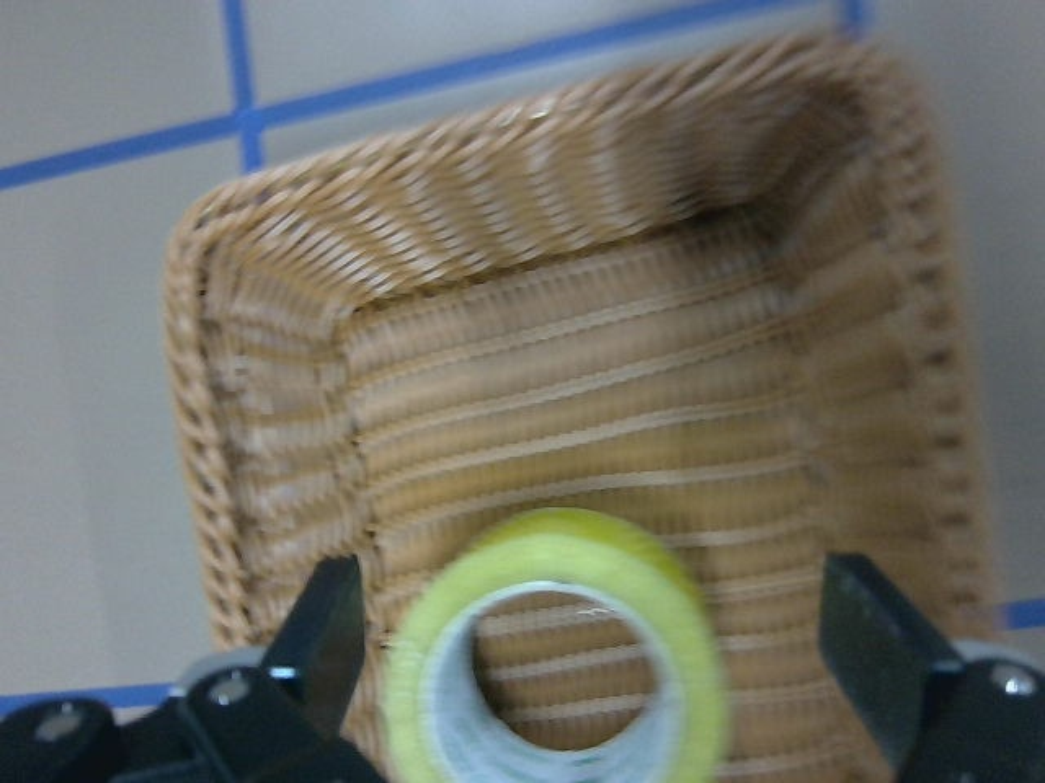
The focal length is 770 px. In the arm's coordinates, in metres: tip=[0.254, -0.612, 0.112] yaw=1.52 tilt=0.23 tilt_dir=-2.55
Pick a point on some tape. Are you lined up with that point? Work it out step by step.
Tape: at (593, 555)
Where the gripper would land: (625, 478)
Error right in the picture ≈ -0.008 m
Error up in the picture ≈ -0.017 m
Picture right, in the arm's axes = (cos(yaw), sin(yaw)) = (cos(1.52), sin(1.52)) = (0.051, 0.999)
Picture up, in the arm's axes = (-sin(yaw), cos(yaw)) = (-0.999, 0.051)
Move = error right × picture right + error up × picture up = -0.008 × (0.051, 0.999) + (-0.017) × (-0.999, 0.051) = (0.017, -0.009) m
Target = tip + move = (0.254, -0.612) + (0.017, -0.009) = (0.271, -0.621) m
Length of the move = √(0.017² + (-0.009)²) = 0.019 m
Lined up (within 0.02 m)? 0.019 < 0.02, so yes
